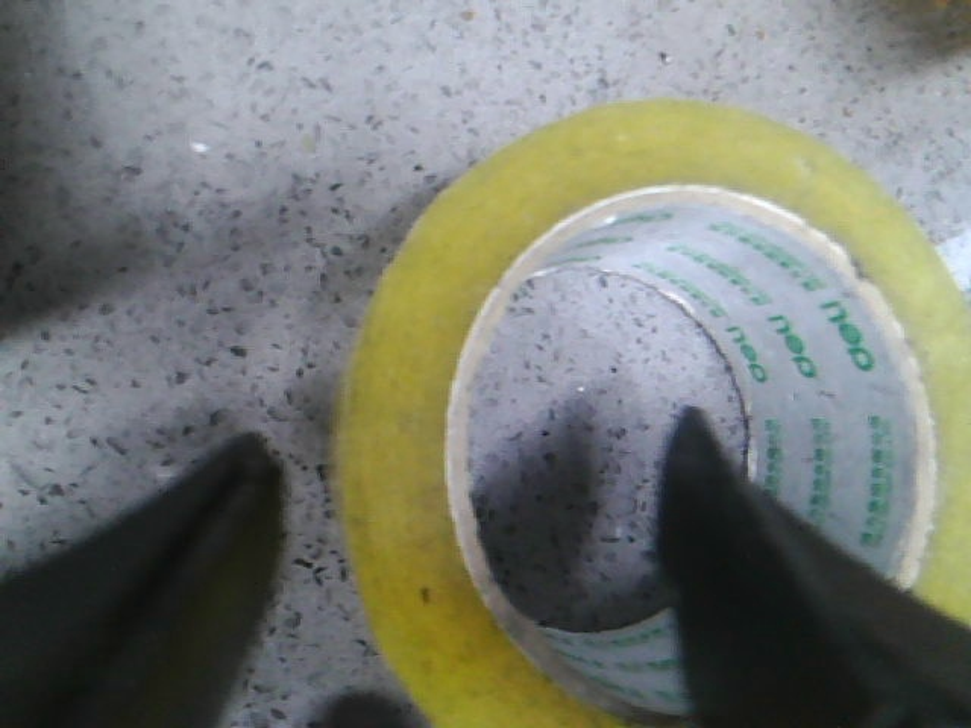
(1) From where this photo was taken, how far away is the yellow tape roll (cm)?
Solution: 10.0 centimeters
